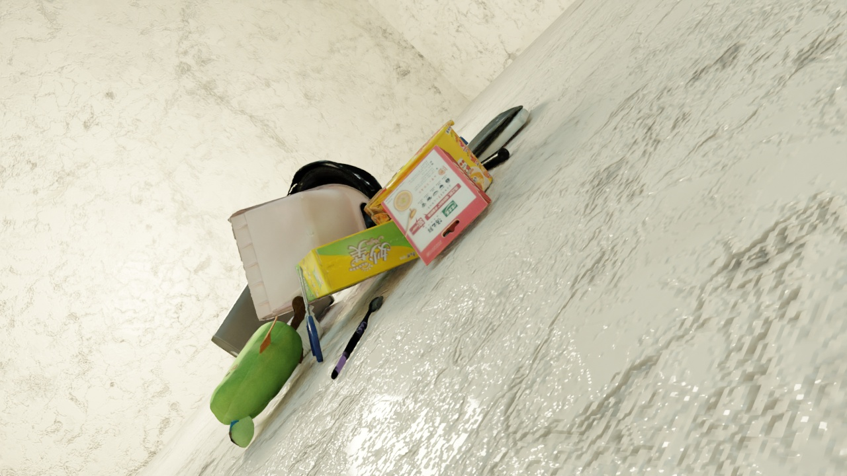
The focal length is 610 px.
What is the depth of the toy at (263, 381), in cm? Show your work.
Edges: (302, 298), (224, 424)
Physical size across the line of sight ≈ 23.6 cm
Size in the image = √((302 - 224)² + (424 - 298)²) = 148 px
Depth = focal length · physical size / size in the image = 610 · 23.6 / 148 = 97.3 cm
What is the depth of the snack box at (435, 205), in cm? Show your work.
Edges: (401, 232), (464, 172)
Physical size across the line of sight ≈ 11.6 cm
Size in the image = √((464 - 401)² + (232 - 172)²) = 87 px
Depth = focal length · physical size / size in the image = 610 · 11.6 / 87 = 81.3 cm
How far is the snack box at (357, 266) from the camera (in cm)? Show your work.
Edges: (300, 280), (407, 239)
Physical size across the line of sight ≈ 18.3 cm
Size in the image = √((407 - 300)² + (280 - 239)²) = 115 px
Depth = focal length · physical size / size in the image = 610 · 18.3 / 115 = 97.1 cm
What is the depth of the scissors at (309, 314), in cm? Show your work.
Edges: (299, 265), (319, 362)
Physical size across the line of sight ≈ 15.7 cm
Size in the image = √((319 - 299)² + (362 - 265)²) = 99 px
Depth = focal length · physical size / size in the image = 610 · 15.7 / 99 = 96.7 cm
